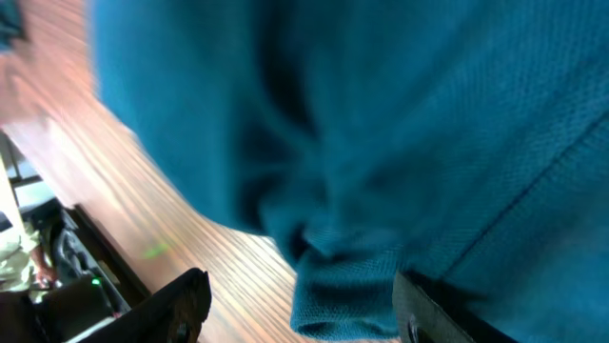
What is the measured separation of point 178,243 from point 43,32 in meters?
0.296

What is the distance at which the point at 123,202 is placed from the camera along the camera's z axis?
34.4cm

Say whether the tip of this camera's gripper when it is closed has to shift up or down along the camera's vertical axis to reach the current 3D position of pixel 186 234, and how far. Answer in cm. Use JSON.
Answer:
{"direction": "down", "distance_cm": 2.2}

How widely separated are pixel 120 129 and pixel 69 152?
18.0 centimetres

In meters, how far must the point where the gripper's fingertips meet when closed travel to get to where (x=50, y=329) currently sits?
0.370

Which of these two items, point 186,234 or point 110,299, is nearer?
point 186,234

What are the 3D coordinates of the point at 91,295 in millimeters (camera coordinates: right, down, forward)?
(-244, 146, 356)

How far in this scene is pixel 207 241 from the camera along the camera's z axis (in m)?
0.253

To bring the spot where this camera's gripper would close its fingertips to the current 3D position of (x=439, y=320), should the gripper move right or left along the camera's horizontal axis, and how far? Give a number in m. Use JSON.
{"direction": "right", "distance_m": 0.032}

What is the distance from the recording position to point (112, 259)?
0.399 m

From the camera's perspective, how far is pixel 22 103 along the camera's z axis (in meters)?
0.491

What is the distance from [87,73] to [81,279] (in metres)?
0.246

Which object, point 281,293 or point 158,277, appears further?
point 158,277

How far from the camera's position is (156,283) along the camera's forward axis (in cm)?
35.1

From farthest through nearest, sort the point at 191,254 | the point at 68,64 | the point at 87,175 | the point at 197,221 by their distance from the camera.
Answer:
the point at 87,175 → the point at 68,64 → the point at 191,254 → the point at 197,221

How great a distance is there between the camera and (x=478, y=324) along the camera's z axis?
61 millimetres

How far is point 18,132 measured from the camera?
0.564m

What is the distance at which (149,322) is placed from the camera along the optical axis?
0.063 m

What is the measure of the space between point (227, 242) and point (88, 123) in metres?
0.240

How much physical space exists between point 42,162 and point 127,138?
0.358 metres

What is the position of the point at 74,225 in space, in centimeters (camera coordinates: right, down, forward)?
(-31.9, 7.7, 43.0)

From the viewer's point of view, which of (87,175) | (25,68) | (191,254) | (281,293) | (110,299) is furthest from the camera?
(25,68)

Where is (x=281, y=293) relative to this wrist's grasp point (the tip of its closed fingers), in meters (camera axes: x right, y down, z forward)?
(-0.014, 0.050, 0.117)

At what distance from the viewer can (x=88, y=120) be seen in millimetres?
342

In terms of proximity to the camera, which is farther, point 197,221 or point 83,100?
point 83,100

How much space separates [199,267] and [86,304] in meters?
0.183

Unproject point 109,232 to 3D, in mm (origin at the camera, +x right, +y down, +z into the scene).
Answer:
(-251, 82, 401)
